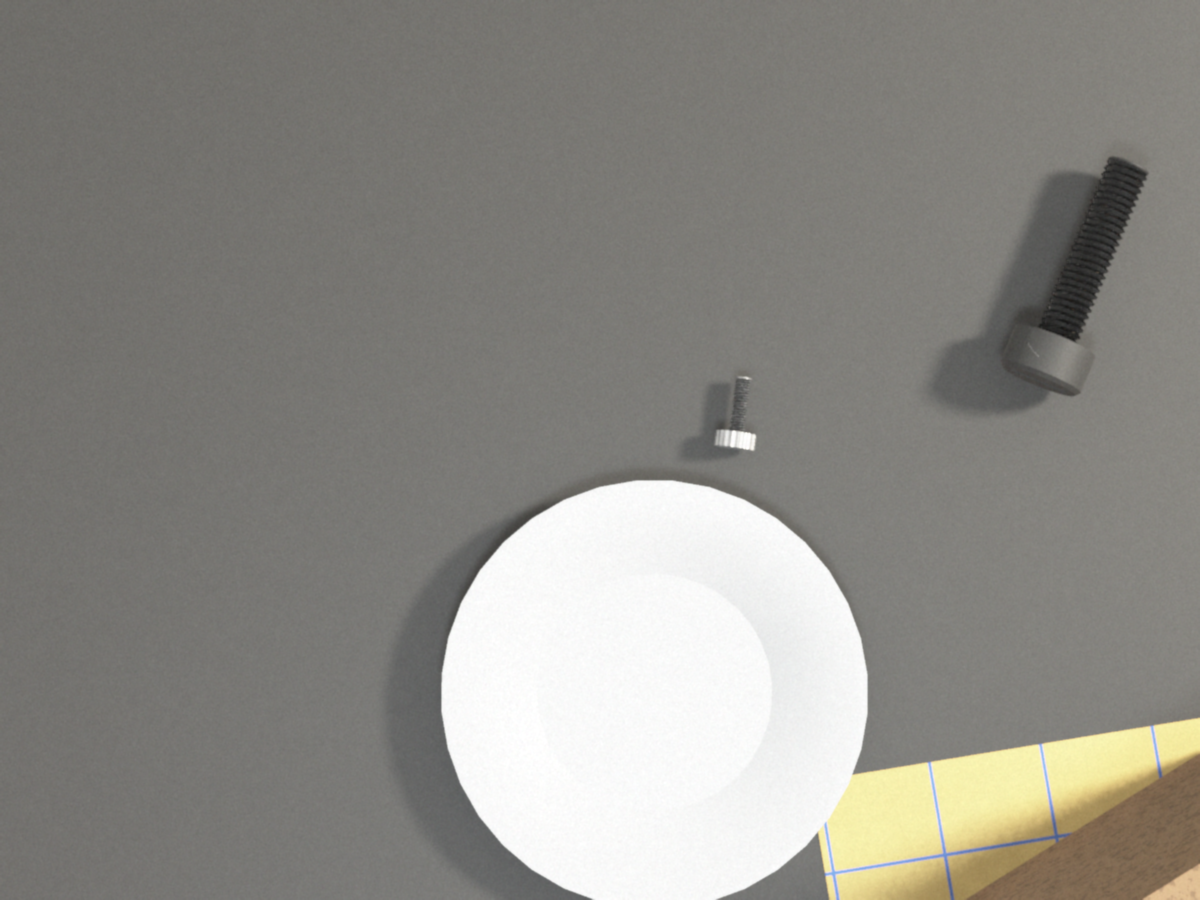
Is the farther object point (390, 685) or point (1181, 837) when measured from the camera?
point (390, 685)

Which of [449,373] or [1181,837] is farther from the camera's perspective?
[449,373]

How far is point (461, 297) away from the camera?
3.136ft

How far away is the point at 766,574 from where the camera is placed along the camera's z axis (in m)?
0.937

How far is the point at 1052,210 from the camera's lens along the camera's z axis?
0.955 meters

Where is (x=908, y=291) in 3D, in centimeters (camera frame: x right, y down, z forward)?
(11.1, -5.7, 95.4)

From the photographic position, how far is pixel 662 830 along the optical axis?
936 mm

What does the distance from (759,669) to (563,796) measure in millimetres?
83

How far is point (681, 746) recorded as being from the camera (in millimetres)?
941

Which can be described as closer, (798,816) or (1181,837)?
(1181,837)

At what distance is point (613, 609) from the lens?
37.18 inches

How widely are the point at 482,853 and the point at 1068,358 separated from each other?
271 mm

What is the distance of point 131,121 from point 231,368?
3.83 inches

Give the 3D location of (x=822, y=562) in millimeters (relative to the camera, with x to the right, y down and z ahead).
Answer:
(80, 40, 949)

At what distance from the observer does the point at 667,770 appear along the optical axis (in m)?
0.941

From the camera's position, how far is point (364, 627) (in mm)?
949

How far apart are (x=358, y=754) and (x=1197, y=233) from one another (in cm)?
35.5
